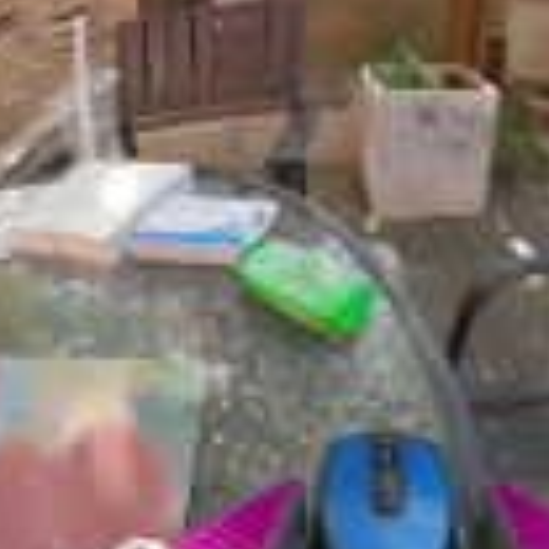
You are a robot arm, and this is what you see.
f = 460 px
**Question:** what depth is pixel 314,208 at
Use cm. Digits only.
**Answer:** 36.9

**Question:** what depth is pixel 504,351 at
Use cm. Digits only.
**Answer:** 112.3

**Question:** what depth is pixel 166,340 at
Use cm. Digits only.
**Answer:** 28.2

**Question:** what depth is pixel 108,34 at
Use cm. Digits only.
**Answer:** 272.8

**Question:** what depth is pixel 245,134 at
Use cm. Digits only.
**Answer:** 214.1

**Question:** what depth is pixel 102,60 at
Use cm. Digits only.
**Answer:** 284.5

